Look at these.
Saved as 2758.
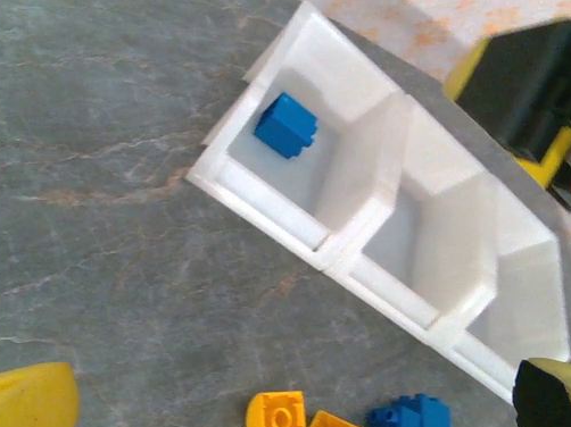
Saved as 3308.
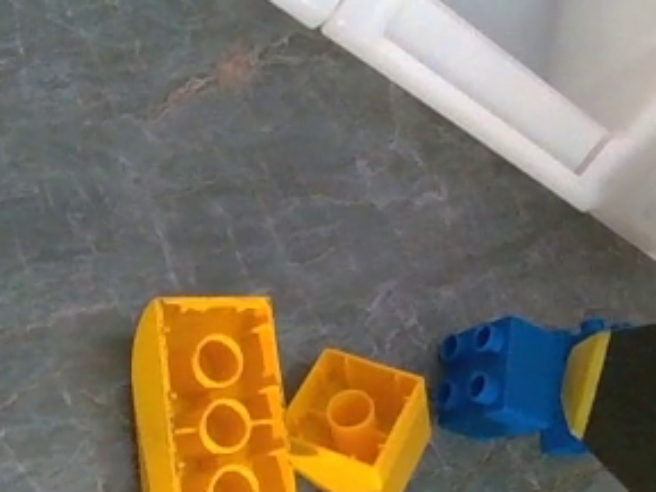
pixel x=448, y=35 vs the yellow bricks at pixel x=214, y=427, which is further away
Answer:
pixel x=448, y=35
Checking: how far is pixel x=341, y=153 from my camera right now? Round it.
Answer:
~0.30 m
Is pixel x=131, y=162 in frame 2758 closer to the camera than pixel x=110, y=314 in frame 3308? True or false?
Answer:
false
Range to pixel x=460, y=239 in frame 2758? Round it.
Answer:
~0.40 m
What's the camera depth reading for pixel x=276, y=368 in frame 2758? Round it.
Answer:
~0.31 m
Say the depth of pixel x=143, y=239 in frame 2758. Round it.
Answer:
~0.29 m
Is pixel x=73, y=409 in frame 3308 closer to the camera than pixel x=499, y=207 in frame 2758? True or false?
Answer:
true
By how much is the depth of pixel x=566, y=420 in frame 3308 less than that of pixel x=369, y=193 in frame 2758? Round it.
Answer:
0.05 m
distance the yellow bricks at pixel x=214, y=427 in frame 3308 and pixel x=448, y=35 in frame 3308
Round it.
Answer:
~0.14 m
